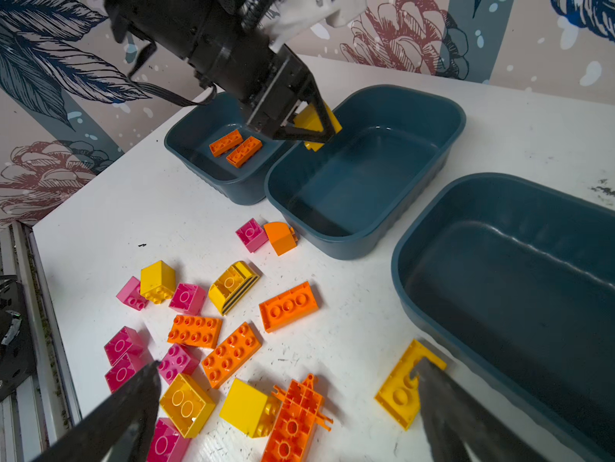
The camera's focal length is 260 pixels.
Query: From which side should air be blown at the pink lego located at (128, 295) to move it toward the photo's middle, left or right?
a) right
b) left
Result: b
Query: Would the yellow lego located at (187, 403) survive a crop that discards the left half of the image?
a) yes
b) no
Result: b
Query: In the camera image, which way does the gripper travel when it goes straight from the yellow brick located at (251, 408) over to the pink lego located at (128, 295): left or right?
a) right
b) left
Result: b
